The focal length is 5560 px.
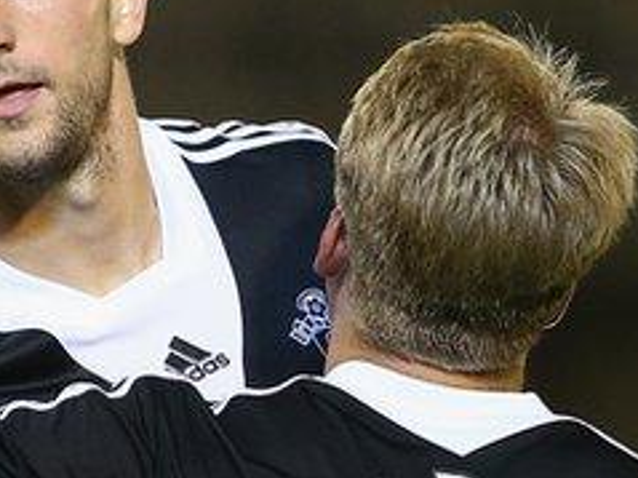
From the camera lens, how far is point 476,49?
21.9 ft

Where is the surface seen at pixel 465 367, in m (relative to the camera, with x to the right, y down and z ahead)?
(0.17, 0.15, 6.42)

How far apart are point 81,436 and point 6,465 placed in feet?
0.32

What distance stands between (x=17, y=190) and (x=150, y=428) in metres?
1.83

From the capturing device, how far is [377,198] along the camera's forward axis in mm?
6410

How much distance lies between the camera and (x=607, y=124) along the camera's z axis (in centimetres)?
658

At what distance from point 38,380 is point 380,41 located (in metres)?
12.7

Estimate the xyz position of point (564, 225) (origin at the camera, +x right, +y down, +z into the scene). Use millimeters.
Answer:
(283, -15, 6423)

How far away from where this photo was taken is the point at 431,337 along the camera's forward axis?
6387 millimetres

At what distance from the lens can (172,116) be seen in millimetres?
19654

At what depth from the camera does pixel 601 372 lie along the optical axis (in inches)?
852

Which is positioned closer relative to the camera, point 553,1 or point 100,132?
point 100,132

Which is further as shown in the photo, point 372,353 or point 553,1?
point 553,1

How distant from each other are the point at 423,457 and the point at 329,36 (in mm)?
14198

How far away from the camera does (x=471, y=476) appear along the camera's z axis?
6273 millimetres

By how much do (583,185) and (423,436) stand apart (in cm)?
38

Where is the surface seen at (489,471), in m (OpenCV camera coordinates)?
(0.19, 0.26, 6.29)

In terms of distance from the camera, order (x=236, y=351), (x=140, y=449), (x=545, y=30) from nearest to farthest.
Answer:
(x=140, y=449)
(x=236, y=351)
(x=545, y=30)

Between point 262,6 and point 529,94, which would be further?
point 262,6

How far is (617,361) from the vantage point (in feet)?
71.1

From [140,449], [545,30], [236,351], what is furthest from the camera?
[545,30]

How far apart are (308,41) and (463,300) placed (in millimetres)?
14112

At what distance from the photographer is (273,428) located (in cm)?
630
